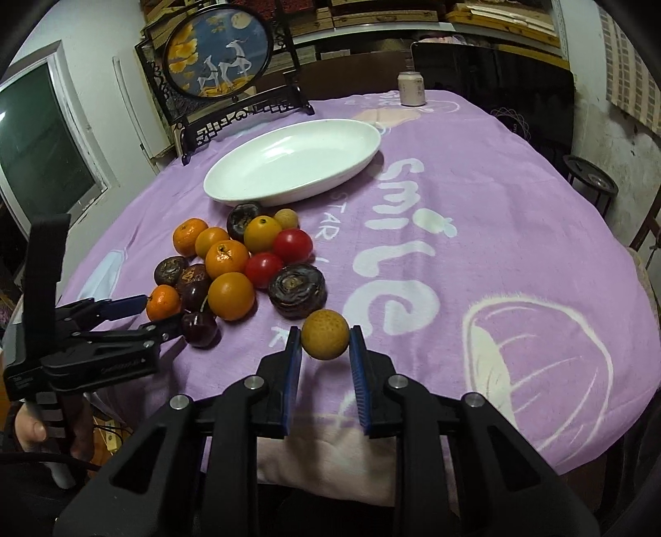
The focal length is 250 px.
Query: Which is more close to camera, point [279, 83] or the purple cloth located at [474, 198]? Reply in plain English.
Result: The purple cloth located at [474, 198], it seems.
Query: Is the small speckled yellow-brown fruit located at [324, 333] less than 6.8 cm from the camera? Return a boolean.
Result: false
Query: Does point [143, 332] lie beyond 9 cm of the camera? Return a boolean.
Result: true
Query: Quick one: depth of point [298, 455]? Round it. Reply in plain English.
Result: 11 cm from the camera.
Query: Which one is closer up, point [222, 116] or point [516, 232]? Reply in plain English.
Result: Closer: point [516, 232]
Query: how far away is point [379, 174] from the camera in this shot
Round it. Reply in plain English.
Result: Roughly 29 cm.
Query: distance from camera to point [351, 183]? Round it. Reply in plain English.
Result: It's about 29 cm away.
